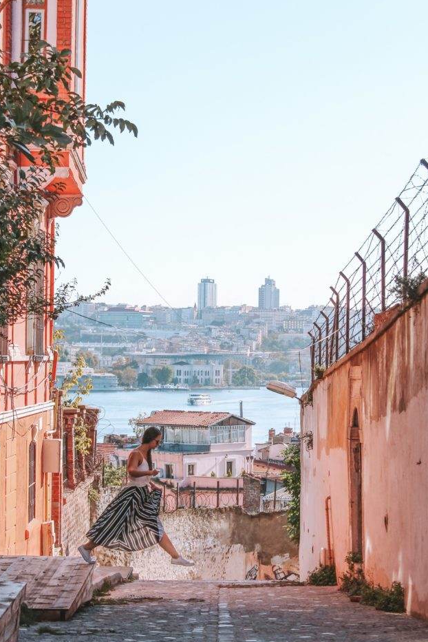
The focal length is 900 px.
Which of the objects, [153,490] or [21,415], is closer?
[153,490]

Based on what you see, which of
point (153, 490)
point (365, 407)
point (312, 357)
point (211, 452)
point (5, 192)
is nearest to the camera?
point (5, 192)

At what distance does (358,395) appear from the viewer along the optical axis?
522 inches

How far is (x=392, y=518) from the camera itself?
10319 millimetres

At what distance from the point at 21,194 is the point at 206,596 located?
5991 mm

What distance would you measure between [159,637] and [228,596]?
502 cm

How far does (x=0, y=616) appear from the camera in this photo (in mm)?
5512

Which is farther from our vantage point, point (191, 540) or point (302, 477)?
point (191, 540)

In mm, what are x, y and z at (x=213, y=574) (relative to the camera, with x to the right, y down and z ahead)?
(-13, 9421, 33269)

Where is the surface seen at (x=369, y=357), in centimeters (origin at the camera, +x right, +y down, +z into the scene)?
(211, 50, 1222)

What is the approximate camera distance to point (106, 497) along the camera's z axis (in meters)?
27.6

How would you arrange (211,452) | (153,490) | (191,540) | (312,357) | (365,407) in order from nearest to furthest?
(153,490)
(365,407)
(312,357)
(191,540)
(211,452)

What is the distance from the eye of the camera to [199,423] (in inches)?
2525

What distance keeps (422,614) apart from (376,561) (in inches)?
120

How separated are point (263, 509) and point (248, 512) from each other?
214 inches

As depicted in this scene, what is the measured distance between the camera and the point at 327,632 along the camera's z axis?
7.46 meters

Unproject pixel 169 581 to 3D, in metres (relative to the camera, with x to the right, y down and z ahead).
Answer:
(-0.79, 4.66, 16.01)

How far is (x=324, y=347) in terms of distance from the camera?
19.3 metres

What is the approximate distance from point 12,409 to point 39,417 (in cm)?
291

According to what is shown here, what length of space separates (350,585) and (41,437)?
7.76m

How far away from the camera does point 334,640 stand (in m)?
6.96

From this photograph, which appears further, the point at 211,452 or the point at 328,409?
the point at 211,452

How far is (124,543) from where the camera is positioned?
10.5 meters
